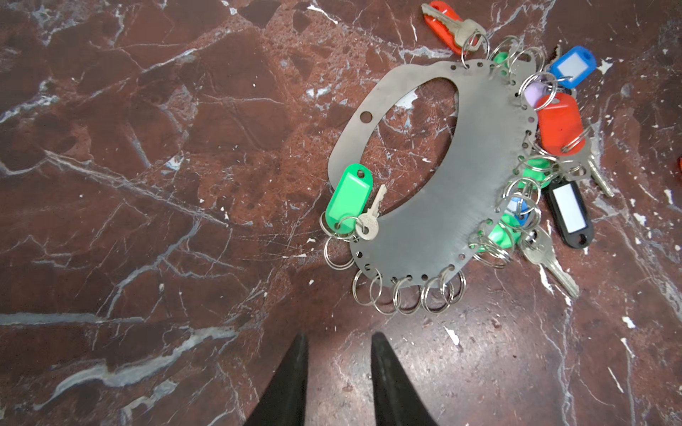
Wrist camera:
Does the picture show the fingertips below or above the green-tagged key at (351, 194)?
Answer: Below.
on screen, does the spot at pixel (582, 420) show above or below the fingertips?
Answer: Below.
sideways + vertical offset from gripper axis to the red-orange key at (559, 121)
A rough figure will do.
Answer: Right by 150 mm; up by 66 mm.
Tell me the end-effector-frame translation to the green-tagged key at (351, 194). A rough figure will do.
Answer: Right by 10 mm; up by 26 mm; forward by 86 mm.
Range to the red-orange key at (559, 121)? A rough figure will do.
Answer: Roughly 161 mm.
